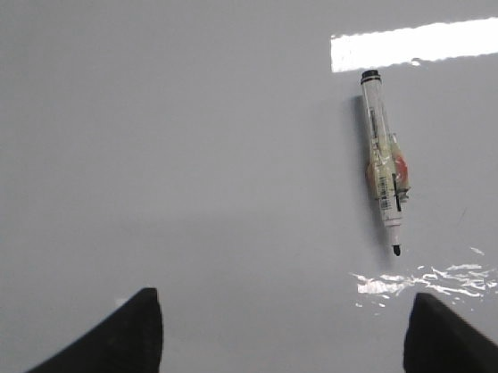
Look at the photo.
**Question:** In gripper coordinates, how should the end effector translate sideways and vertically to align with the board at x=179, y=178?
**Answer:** left by 8.2 centimeters and down by 4.0 centimeters

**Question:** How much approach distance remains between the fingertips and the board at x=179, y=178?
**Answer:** 24.2 centimeters

